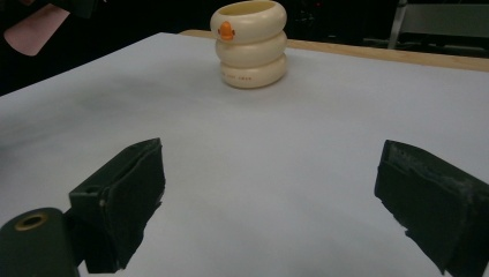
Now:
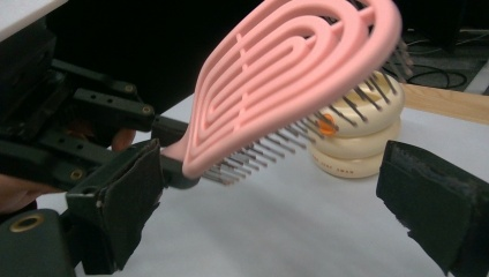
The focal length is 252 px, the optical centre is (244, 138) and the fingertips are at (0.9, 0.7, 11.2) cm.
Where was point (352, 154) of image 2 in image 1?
[249, 61]
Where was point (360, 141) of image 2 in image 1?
[255, 49]
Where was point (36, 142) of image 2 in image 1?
out of view
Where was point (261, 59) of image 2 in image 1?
out of view
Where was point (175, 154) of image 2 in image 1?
out of view
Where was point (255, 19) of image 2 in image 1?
out of view
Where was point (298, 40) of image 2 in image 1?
out of view
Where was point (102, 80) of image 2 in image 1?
out of view
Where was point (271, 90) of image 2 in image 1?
out of view
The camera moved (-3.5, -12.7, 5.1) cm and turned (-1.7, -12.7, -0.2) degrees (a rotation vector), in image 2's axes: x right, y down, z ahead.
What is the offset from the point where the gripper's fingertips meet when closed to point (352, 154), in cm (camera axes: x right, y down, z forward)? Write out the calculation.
Same point in image 1: (249, 61)
Lens distortion: small
Corrected for the turn = (249, 61) rotated by (1.7, 12.7, 0.2) degrees = (307, 50)
Parallax in y = 50 - 154 = -104 px
Pixels from centre = 50 - 138 = -88 px
Depth = (focal length * move down - pixels from centre * move ahead) / parallax = (252 * (-12.7) - (-88) * 5.1) / (-104) = (-3200.4 - (-448.8)) / (-104) = -2751.6 / (-104) = 26.5 cm
Right of the camera = (x - centre x) * depth / focal length = (352 - 244) * 26.5 / 252 = 11.4 cm
Down from the camera = (y - centre y) * depth / focal length = (154 - 138) * 26.5 / 252 = 1.7 cm
From the fingertips = (right, down, depth) - fingertips = (11.4, 1.7, 26.5) - (0.9, 0.7, 11.2) = (10.5, 1.0, 15.3) cm
Is that point where the fingertips would close? no
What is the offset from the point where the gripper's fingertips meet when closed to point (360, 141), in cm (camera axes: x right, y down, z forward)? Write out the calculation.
Same point in image 1: (255, 49)
Lens distortion: small
Corrected for the turn = (255, 49) rotated by (1.7, 12.7, 0.2) degrees = (313, 37)
Parallax in y = 37 - 141 = -104 px
Pixels from centre = 37 - 138 = -101 px
Depth = (focal length * move down - pixels from centre * move ahead) / parallax = (252 * (-12.7) - (-101) * 5.1) / (-104) = (-3200.4 - (-515.1)) / (-104) = -2685.3 / (-104) = 25.8 cm
Right of the camera = (x - centre x) * depth / focal length = (360 - 244) * 25.8 / 252 = 11.9 cm
Down from the camera = (y - centre y) * depth / focal length = (141 - 138) * 25.8 / 252 = 0.3 cm
From the fingertips = (right, down, depth) - fingertips = (11.9, 0.3, 25.8) - (0.9, 0.7, 11.2) = (11.0, -0.4, 14.6) cm
Is that point where the fingertips would close? no
